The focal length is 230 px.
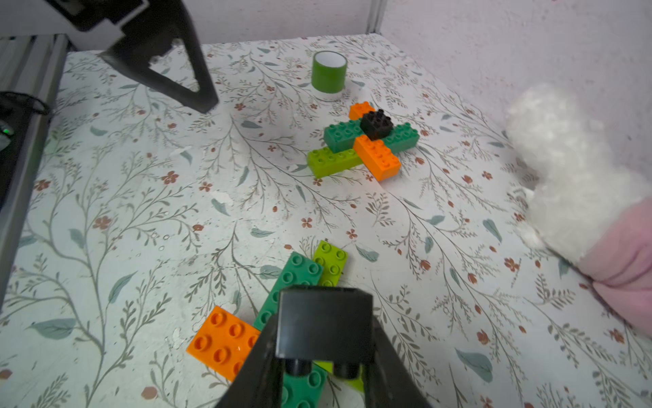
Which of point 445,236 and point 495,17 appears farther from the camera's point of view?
point 495,17

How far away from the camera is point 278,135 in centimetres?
36.0

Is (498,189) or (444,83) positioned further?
(444,83)

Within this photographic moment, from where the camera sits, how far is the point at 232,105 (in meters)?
0.387

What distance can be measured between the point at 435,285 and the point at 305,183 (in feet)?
0.633

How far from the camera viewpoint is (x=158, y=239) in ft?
0.787

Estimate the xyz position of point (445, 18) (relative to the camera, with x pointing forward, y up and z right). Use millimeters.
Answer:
(528, 392, 283)

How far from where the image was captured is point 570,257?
0.262 meters

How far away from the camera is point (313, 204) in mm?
293

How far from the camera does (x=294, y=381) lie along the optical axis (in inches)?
6.43

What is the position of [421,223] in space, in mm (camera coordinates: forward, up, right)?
(297, -29, 128)

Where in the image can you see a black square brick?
(324, 317)

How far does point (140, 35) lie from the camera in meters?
0.158

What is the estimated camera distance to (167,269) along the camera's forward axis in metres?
0.224

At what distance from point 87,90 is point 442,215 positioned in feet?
1.876

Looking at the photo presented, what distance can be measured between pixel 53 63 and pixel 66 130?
0.189 m

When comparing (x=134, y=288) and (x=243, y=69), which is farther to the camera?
(x=243, y=69)

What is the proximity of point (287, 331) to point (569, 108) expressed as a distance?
39.0 centimetres
